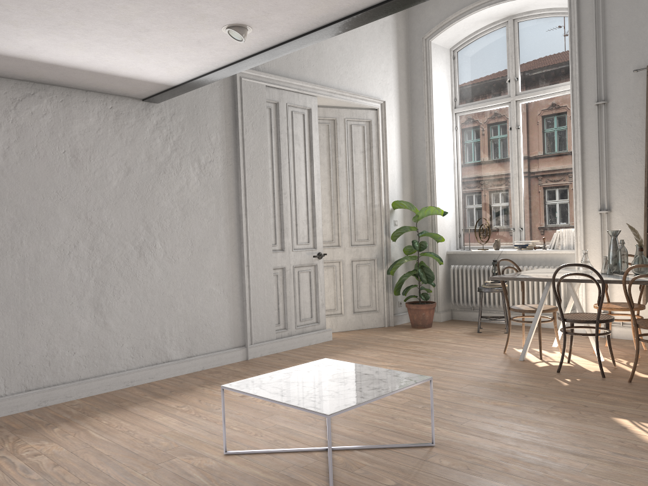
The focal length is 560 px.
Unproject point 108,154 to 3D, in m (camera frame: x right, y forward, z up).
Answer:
(-1.79, 4.67, 0.78)

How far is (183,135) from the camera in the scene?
518cm

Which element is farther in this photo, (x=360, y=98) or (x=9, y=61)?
(x=360, y=98)

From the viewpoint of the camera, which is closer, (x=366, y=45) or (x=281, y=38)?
(x=281, y=38)

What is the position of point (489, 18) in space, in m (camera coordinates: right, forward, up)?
(2.12, 7.18, 2.93)

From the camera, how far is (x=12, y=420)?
3.96 metres

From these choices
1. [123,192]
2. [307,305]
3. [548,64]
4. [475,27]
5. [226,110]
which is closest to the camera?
[123,192]

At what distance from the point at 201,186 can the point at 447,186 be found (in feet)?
12.2

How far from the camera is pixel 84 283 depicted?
14.8 ft

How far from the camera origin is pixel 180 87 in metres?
4.48

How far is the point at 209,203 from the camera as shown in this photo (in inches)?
212

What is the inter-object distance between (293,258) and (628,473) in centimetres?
400

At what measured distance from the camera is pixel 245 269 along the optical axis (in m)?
5.60

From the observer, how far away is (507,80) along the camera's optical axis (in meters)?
7.24

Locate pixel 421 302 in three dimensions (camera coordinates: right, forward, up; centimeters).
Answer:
(126, 725, -71)

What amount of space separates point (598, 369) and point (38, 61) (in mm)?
4909

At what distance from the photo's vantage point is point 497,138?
7385mm

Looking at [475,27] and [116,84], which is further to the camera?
[475,27]

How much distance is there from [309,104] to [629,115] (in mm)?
3381

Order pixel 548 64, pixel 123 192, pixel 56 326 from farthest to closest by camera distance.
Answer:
pixel 548 64 → pixel 123 192 → pixel 56 326

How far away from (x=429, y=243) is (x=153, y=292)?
3.94m

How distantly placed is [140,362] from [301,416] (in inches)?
70.4

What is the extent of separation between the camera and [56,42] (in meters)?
3.43
